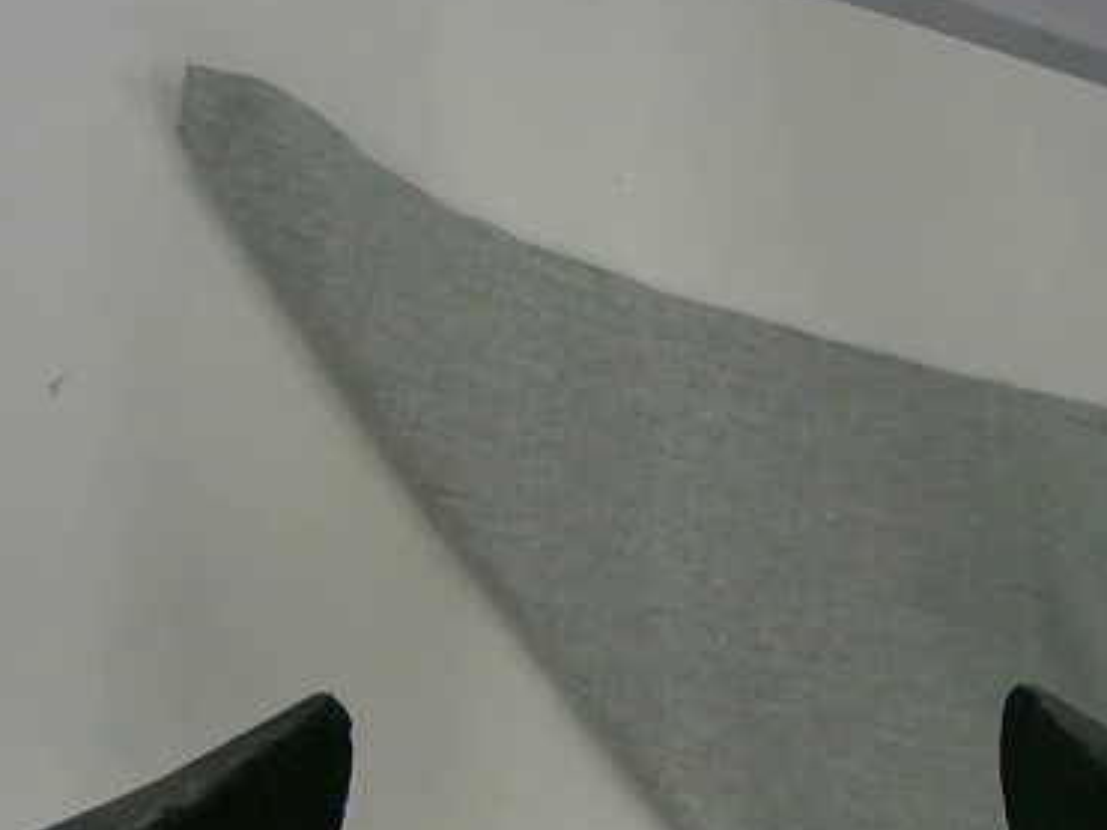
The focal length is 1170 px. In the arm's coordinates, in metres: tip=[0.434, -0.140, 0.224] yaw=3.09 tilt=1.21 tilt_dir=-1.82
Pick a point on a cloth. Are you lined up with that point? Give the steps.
Cloth: at (783, 553)
Going straight down, the gripper lands at: (325, 811)
Gap right in the picture ≈ 0.151 m
Gap up in the picture ≈ 0.095 m
Picture right, in the arm's axes = (cos(yaw), sin(yaw)) = (cos(3.09), sin(3.09)) = (-0.999, 0.052)
Picture up, in the arm's axes = (-sin(yaw), cos(yaw)) = (-0.052, -0.999)
Move = gap right × picture right + gap up × picture up = 0.151 × (-0.999, 0.052) + 0.095 × (-0.052, -0.999) = (-0.156, -0.087) m
Goal = tip + move = (0.434, -0.140) + (-0.156, -0.087) = (0.278, -0.227) m
Length of the move = √((-0.156)² + (-0.087)²) = 0.179 m
Lined up (within 0.02 m)? 0.179 ≥ 0.02, so no
